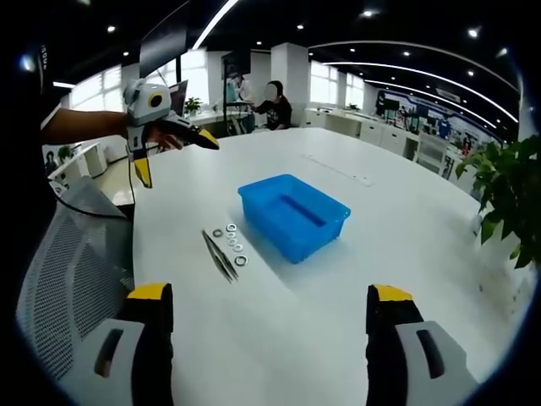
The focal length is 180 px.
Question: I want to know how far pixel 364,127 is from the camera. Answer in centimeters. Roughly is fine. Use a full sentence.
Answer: The camera is separated from pixel 364,127 by 227 centimeters.

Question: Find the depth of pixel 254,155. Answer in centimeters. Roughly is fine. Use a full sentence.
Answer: The camera sees pixel 254,155 at a depth of 64 centimeters.

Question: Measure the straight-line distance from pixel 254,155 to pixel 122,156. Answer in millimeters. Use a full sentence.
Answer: A string stretched from pixel 254,155 to pixel 122,156 would measure 4143 millimeters.

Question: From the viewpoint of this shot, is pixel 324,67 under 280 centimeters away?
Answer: No.

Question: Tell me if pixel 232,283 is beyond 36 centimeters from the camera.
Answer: No.

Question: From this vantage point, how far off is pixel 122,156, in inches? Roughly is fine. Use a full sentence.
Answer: Pixel 122,156 lies at roughly 114 inches from the camera.

